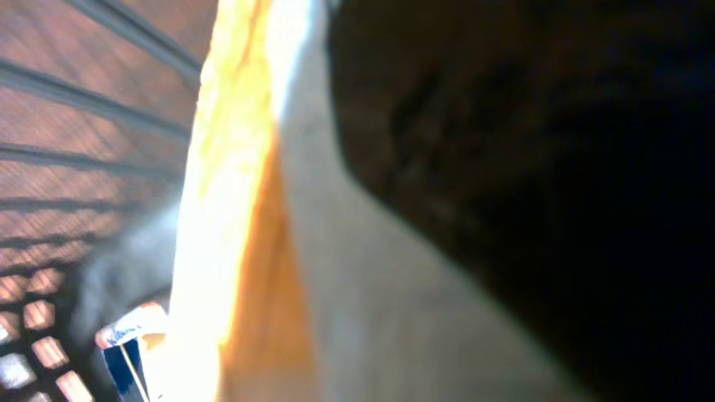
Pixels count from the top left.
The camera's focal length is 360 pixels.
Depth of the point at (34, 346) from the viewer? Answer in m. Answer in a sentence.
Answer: The distance from the camera to the point at (34, 346) comes out to 0.236 meters.
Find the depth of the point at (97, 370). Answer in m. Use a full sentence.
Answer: Looking through the camera, the point at (97, 370) is about 0.256 meters away.
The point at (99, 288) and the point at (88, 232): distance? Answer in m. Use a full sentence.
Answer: The segment joining the point at (99, 288) and the point at (88, 232) has a length of 0.048 meters.
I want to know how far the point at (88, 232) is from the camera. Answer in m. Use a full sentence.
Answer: From the viewpoint of this photo, the point at (88, 232) is 0.235 meters away.
